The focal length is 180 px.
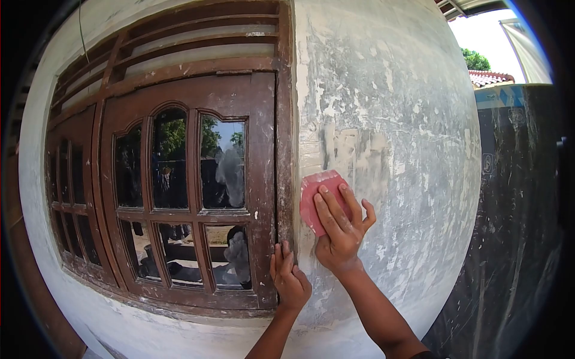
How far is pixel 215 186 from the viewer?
1.269ft

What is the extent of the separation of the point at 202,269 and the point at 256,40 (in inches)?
23.11

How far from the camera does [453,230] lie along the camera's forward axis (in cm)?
48.1

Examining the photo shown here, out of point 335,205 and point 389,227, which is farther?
point 389,227

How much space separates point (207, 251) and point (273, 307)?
239 mm

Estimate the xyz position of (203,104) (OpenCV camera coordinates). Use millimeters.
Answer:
(-184, -176, 348)

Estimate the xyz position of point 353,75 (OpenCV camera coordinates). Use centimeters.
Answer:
(15.3, -25.0, 35.1)

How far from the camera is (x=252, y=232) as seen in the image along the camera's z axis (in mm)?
397

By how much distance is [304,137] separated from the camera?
35.5 cm

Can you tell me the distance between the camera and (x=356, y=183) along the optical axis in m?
0.383

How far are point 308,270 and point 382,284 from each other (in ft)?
0.845

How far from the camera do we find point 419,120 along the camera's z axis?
397 millimetres

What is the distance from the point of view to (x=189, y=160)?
1.181 ft

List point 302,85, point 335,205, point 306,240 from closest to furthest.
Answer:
point 335,205 < point 302,85 < point 306,240

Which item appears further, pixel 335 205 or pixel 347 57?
pixel 347 57

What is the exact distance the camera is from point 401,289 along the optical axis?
460mm

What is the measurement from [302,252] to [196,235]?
0.246 meters

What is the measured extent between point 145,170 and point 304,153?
373 millimetres

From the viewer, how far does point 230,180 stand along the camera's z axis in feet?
1.274

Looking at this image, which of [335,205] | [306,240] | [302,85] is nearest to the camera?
[335,205]

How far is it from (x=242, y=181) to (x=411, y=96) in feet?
1.667

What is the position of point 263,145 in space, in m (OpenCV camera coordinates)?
(-0.051, -0.080, 0.380)
